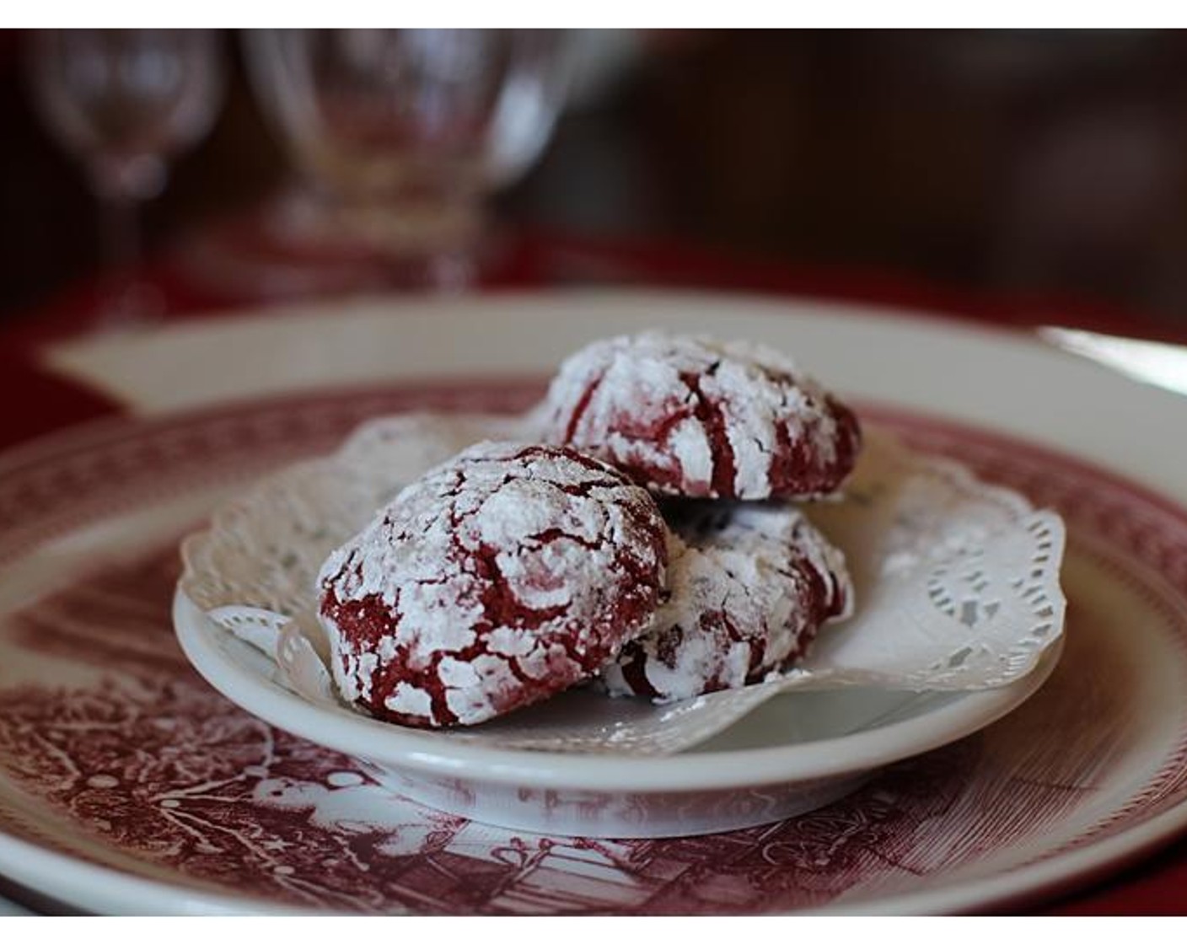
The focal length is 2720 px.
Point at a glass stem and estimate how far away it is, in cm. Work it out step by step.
Pixel: (122, 244)
Endpoints: (116, 162), (128, 327)
Apparent span = √((128 − 116)² + (327 − 162)²) = 165 px
Real span ≈ 5.0 cm
Depth = focal length × real span ÷ apparent span = 2720 × 5.0 ÷ 165 = 82.4 cm
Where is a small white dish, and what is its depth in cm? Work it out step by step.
Pixel: (625, 787)
Endpoints: (191, 662), (1010, 710)
Apparent span = √((1010 − 191)² + (710 − 662)²) = 820 px
Real span ≈ 12.5 cm
Depth = focal length × real span ÷ apparent span = 2720 × 12.5 ÷ 820 = 41.5 cm
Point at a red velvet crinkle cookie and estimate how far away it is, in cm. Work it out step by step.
Pixel: (491, 586)
Endpoints: (332, 662), (655, 507)
Apparent span = √((655 − 332)² + (662 − 507)²) = 358 px
Real span ≈ 5.5 cm
Depth = focal length × real span ÷ apparent span = 2720 × 5.5 ÷ 358 = 41.8 cm
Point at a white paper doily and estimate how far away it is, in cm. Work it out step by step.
Pixel: (886, 526)
Endpoints: (185, 568), (1064, 603)
Apparent span = √((1064 − 185)² + (603 − 568)²) = 880 px
Real span ≈ 15.4 cm
Depth = focal length × real span ÷ apparent span = 2720 × 15.4 ÷ 880 = 47.6 cm
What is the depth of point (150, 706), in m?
0.472
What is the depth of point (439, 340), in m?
0.659
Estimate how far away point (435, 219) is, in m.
0.812
